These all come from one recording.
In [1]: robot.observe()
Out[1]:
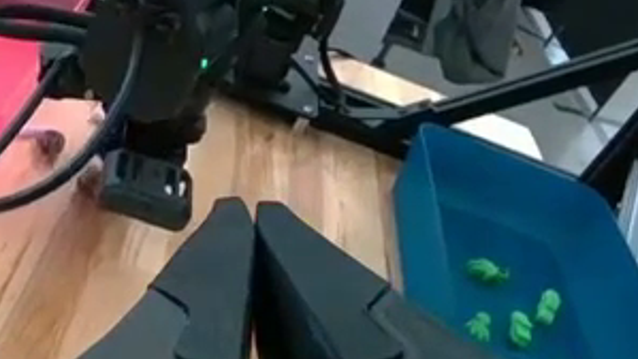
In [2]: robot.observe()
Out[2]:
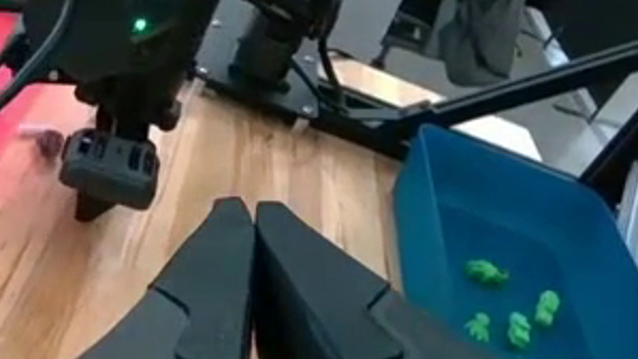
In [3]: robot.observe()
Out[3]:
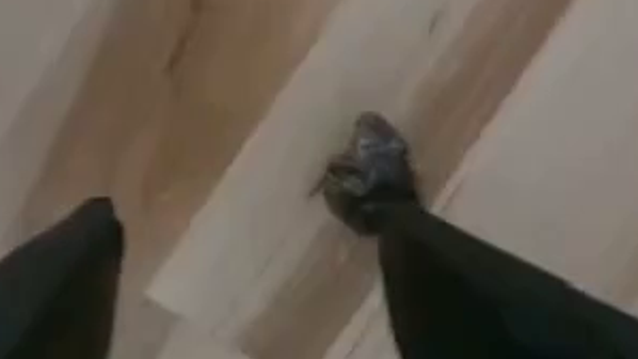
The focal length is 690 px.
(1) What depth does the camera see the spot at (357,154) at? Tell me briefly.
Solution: Approximately 15.6cm.
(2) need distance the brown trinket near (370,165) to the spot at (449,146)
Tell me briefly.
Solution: Roughly 2.0cm.
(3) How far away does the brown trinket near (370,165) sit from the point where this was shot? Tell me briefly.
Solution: About 15.7cm.
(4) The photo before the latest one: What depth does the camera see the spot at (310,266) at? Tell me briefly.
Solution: About 8.2cm.
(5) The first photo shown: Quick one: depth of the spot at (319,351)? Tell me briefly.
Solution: Maybe 7.1cm.
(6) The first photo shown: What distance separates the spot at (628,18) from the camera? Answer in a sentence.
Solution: It's about 345.3cm away.
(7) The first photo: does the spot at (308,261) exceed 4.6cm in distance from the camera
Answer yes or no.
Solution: yes
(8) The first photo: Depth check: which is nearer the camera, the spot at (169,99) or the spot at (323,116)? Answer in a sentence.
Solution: The spot at (169,99) is closest.
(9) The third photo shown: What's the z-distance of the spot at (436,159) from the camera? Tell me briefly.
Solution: Somewhere near 16.3cm.
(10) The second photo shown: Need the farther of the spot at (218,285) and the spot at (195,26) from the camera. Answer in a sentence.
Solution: It would be the spot at (195,26).
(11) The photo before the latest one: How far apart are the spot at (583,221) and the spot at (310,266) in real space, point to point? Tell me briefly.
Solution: ~65.8cm
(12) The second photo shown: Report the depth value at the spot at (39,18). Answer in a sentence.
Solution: I'd estimate 32.0cm.
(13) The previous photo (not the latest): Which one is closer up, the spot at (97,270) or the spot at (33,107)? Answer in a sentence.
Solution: The spot at (97,270) sits closer.
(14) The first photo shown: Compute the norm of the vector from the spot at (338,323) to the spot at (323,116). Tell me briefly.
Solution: roughly 63.4cm
